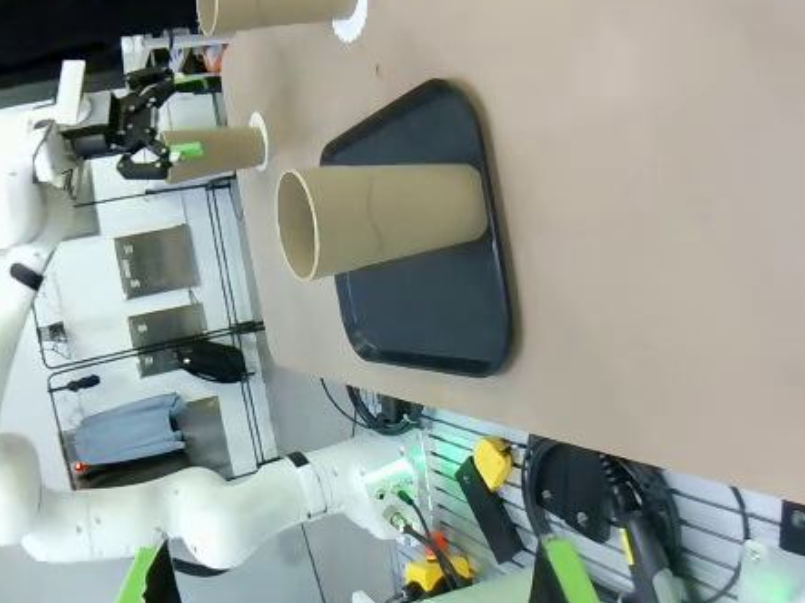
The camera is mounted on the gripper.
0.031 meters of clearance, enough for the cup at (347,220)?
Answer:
No.
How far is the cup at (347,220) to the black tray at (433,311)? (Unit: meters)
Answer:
0.211
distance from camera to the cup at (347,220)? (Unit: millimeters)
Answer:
457
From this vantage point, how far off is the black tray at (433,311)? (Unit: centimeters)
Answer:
64.4
